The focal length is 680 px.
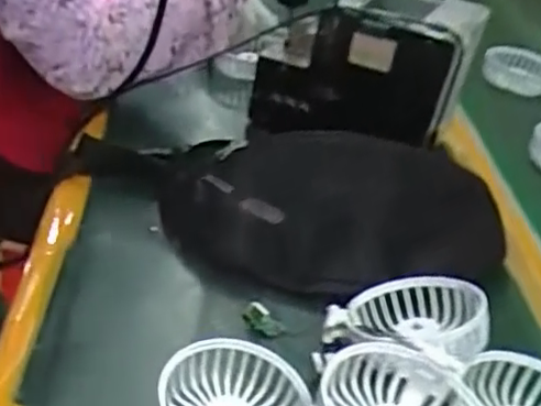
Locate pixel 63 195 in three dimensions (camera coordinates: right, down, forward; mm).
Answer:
(-185, -7, 591)

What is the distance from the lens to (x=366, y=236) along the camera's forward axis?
1.849ft

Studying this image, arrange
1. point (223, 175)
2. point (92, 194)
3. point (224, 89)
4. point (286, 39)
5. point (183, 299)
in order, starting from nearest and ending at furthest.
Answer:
point (183, 299)
point (223, 175)
point (92, 194)
point (286, 39)
point (224, 89)

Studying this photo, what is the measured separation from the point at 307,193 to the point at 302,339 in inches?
4.50

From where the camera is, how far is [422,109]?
652mm

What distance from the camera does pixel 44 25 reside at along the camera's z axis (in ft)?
2.351

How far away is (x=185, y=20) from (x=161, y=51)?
40 millimetres

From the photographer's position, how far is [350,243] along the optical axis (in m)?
0.557

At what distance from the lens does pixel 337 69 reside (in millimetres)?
669

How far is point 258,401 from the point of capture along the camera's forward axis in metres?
0.443

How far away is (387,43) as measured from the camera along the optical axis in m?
0.629

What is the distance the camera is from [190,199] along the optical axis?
596mm

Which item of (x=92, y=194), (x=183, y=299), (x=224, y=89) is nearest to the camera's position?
(x=183, y=299)

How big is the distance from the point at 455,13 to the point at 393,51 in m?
0.081

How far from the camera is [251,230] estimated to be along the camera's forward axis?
1.874ft

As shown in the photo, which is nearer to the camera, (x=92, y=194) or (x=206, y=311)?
(x=206, y=311)

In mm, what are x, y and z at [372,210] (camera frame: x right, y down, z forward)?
(78, 6, 560)

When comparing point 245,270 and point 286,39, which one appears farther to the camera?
point 286,39

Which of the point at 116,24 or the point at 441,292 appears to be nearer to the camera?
the point at 441,292

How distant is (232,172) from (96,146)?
0.145 metres

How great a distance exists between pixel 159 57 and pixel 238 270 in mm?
248

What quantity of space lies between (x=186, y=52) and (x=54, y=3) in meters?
0.150

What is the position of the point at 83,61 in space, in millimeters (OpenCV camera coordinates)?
(-203, -155, 721)
